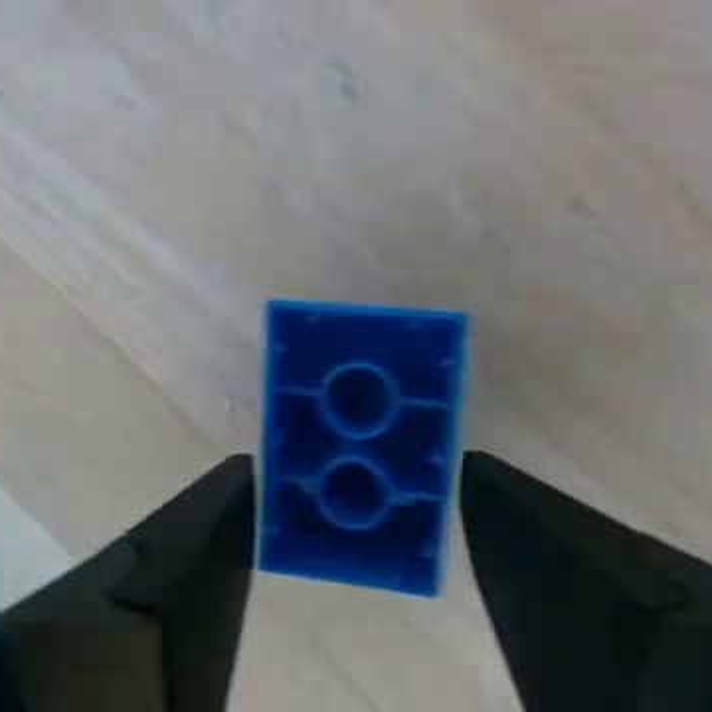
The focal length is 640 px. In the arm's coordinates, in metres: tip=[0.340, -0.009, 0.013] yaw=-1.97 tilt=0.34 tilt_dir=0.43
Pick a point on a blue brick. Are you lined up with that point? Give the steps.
Blue brick: at (358, 444)
Where the gripper would land: (353, 474)
Offset right in the picture ~ 0.002 m
Offset up in the picture ~ 0.007 m
Picture right, in the arm's axes = (cos(yaw), sin(yaw)) = (cos(-1.97), sin(-1.97)) = (-0.389, -0.921)
Picture up, in the arm's axes = (-sin(yaw), cos(yaw)) = (0.921, -0.389)
Move = offset right * picture right + offset up * picture up = 0.002 * (-0.389, -0.921) + 0.007 * (0.921, -0.389) = (0.006, -0.005) m
Goal = tip + move = (0.340, -0.009) + (0.006, -0.005) = (0.346, -0.014) m
Length of the move = sqrt(0.006**2 + (-0.005)**2) = 0.008 m
Lined up (within 0.02 m)? 0.008 < 0.02, so yes
